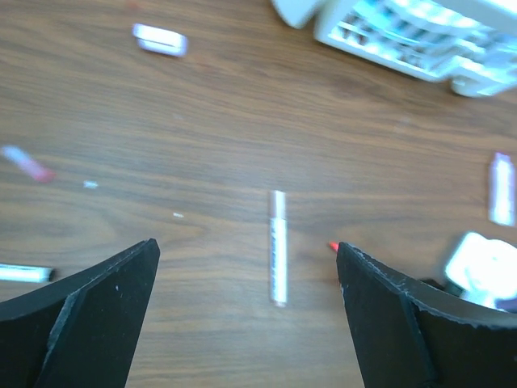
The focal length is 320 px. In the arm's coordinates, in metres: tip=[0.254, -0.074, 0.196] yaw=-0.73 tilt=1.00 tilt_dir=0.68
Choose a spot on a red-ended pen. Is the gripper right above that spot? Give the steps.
Red-ended pen: at (13, 153)
Going straight down, the gripper lands at: (211, 244)
Offset right in the picture ~ -0.185 m
Offset up in the picture ~ 0.082 m
Picture right, in the arm's axes = (cos(yaw), sin(yaw)) = (cos(-0.73), sin(-0.73)) = (0.745, -0.667)
Picture up, in the arm's axes = (-sin(yaw), cos(yaw)) = (0.667, 0.745)
Move = offset right * picture right + offset up * picture up = -0.185 * (0.745, -0.667) + 0.082 * (0.667, 0.745) = (-0.083, 0.184) m
New position = tip + move = (0.254, -0.074) + (-0.083, 0.184) = (0.171, 0.110) m
Length of the move = sqrt((-0.083)**2 + 0.184**2) = 0.202 m
Lined up (within 0.02 m)? 0.202 >= 0.02, so no
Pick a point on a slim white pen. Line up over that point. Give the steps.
Slim white pen: at (277, 200)
Going straight down, the gripper lands at: (211, 244)
Offset right in the picture ~ 0.071 m
Offset up in the picture ~ 0.047 m
Picture right, in the arm's axes = (cos(yaw), sin(yaw)) = (cos(-0.73), sin(-0.73)) = (0.745, -0.667)
Picture up, in the arm's axes = (-sin(yaw), cos(yaw)) = (0.667, 0.745)
Move = offset right * picture right + offset up * picture up = 0.071 * (0.745, -0.667) + 0.047 * (0.667, 0.745) = (0.084, -0.012) m
New position = tip + move = (0.254, -0.074) + (0.084, -0.012) = (0.338, -0.086) m
Length of the move = sqrt(0.084**2 + (-0.012)**2) = 0.085 m
Lined up already (within 0.02 m)? 0.085 >= 0.02, so no
